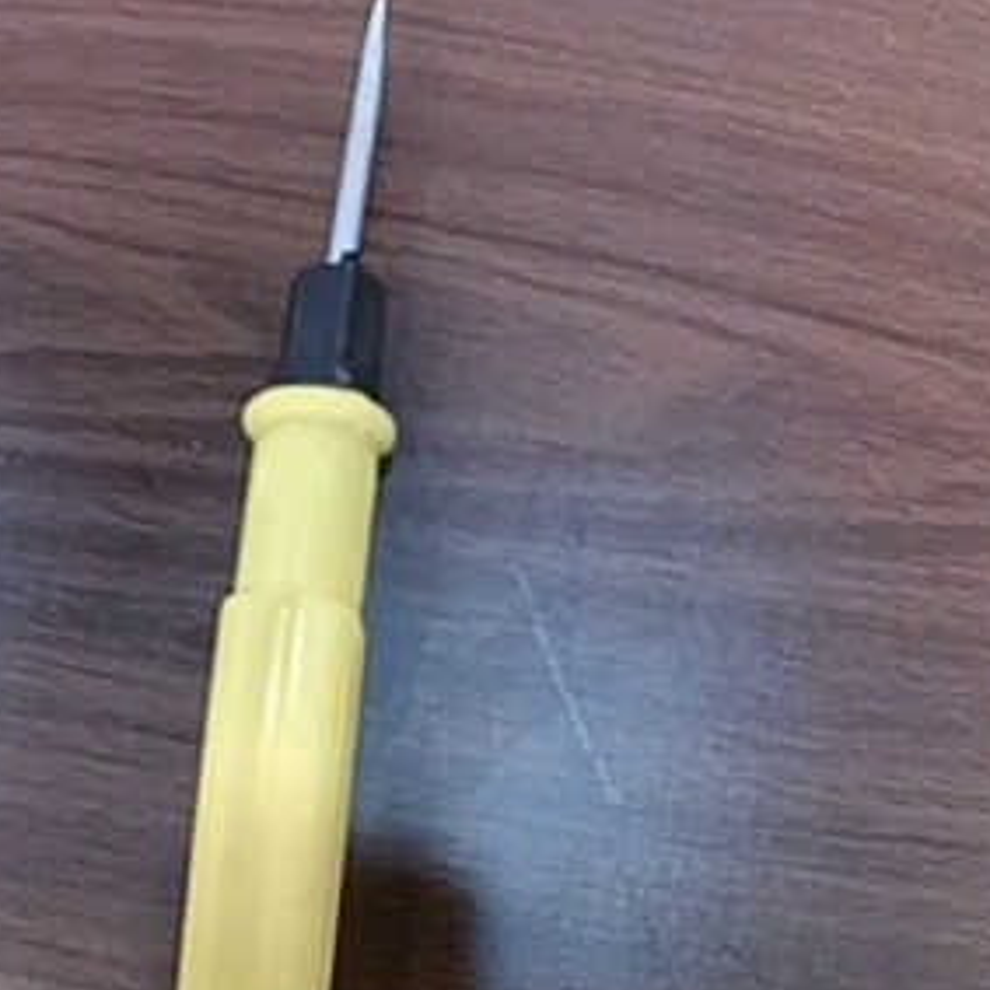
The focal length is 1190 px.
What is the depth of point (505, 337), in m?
0.159
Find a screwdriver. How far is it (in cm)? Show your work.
Pixel: (288, 631)
Edges: (242, 530), (367, 545)
Size in the image = sqrt((367 - 242)**2 + (545 - 530)**2) = 126 px
True size ~ 1.5 cm
Distance from the camera = focal length * true size / size in the image = 1190 * 1.5 / 126 = 14.2 cm
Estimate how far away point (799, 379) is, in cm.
15.6
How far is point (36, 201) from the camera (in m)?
0.168
